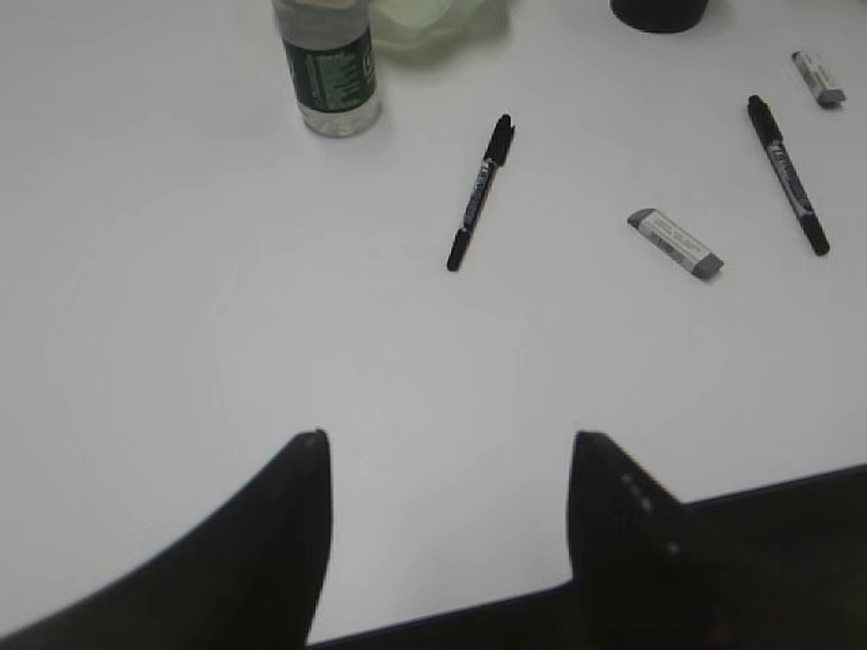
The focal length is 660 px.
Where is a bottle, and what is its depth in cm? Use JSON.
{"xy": [327, 33], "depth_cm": 41.9}
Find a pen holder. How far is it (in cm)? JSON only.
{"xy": [654, 20], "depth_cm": 54.4}
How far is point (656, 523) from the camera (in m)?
0.09
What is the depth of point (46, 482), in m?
0.35
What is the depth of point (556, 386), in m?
0.38
